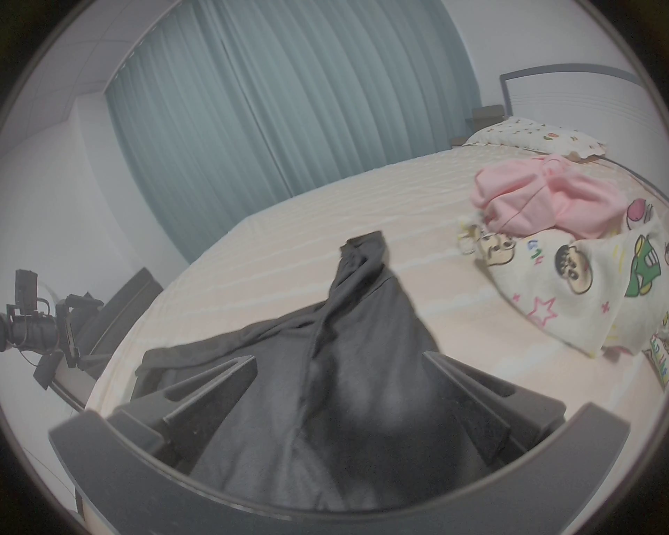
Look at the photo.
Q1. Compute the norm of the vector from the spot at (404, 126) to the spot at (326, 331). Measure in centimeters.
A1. 149.3 centimeters

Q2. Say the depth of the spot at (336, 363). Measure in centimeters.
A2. 14.7 centimeters

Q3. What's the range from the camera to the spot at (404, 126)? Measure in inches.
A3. 41.5 inches

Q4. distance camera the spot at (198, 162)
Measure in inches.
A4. 48.5 inches

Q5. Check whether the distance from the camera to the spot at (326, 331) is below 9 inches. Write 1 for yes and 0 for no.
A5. 1

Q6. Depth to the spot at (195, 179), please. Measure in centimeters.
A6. 132.0 centimeters

